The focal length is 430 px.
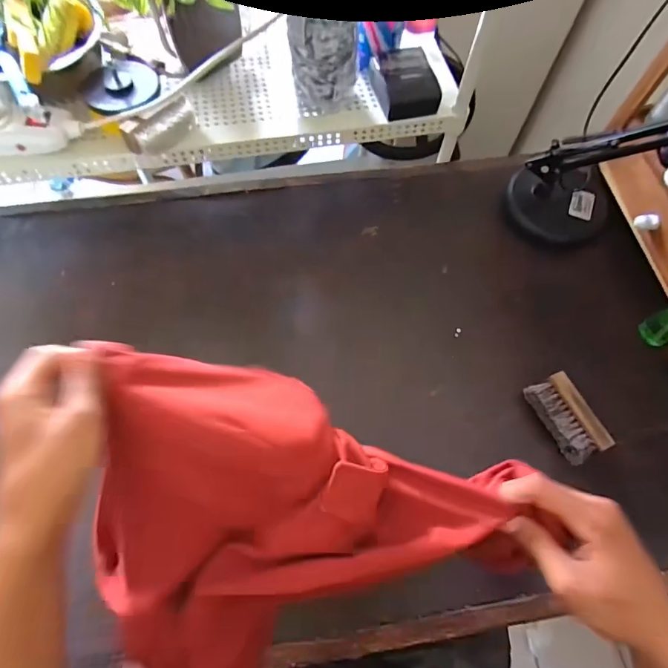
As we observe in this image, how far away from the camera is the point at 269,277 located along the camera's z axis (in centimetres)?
57.7

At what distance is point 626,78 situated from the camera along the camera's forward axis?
0.607 meters

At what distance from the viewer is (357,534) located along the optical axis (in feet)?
1.149

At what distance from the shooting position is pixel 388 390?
54.7cm

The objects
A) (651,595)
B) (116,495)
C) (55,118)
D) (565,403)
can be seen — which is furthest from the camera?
(55,118)

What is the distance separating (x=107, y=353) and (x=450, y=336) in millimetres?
392

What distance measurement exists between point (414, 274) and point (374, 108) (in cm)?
24.2

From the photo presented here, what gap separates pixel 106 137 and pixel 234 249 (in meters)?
0.223

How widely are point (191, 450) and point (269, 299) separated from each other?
0.864 ft

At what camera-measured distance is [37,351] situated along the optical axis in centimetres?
34.0

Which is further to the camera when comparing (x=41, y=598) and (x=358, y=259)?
(x=358, y=259)

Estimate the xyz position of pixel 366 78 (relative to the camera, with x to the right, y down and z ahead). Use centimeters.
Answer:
(4.7, -36.9, 61.7)

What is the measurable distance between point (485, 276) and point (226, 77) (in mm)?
471

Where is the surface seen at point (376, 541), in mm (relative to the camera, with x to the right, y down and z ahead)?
(35, 169, 348)

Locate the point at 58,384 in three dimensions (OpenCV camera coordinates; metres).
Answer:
(-0.215, 0.039, 0.333)

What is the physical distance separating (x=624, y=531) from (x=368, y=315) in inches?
13.92

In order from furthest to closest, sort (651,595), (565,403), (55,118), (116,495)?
(55,118)
(565,403)
(116,495)
(651,595)

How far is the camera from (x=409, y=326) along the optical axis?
565 mm

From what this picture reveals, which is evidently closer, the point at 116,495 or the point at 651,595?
the point at 651,595

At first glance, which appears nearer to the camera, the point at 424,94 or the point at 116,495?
the point at 116,495

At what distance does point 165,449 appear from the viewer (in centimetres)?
34.8

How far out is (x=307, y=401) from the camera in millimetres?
377

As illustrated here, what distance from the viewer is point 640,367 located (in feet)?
1.759
